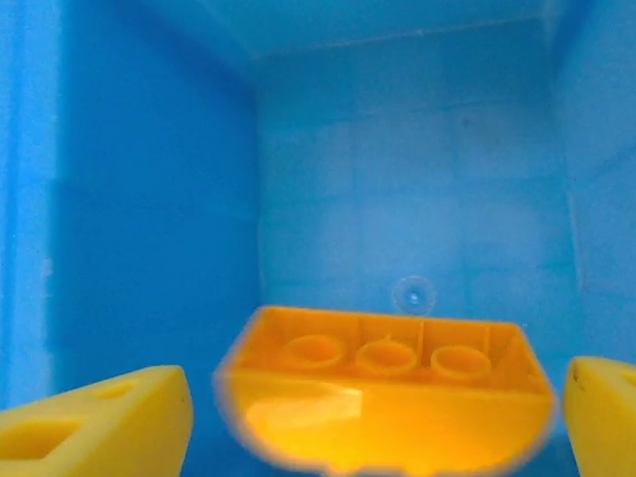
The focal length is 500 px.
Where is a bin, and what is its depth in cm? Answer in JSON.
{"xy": [447, 103], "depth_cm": 20.6}
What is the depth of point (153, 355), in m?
0.136
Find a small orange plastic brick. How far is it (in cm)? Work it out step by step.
Pixel: (341, 394)
Edges: (379, 472), (390, 317)
Size in the image = √((390 − 379)² + (472 − 317)²) = 155 px
Real size ≈ 2.9 cm
Distance = focal length × real size ÷ size in the image = 500 × 2.9 ÷ 155 = 9.4 cm
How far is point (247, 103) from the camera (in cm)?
21.0
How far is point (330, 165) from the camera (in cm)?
21.0
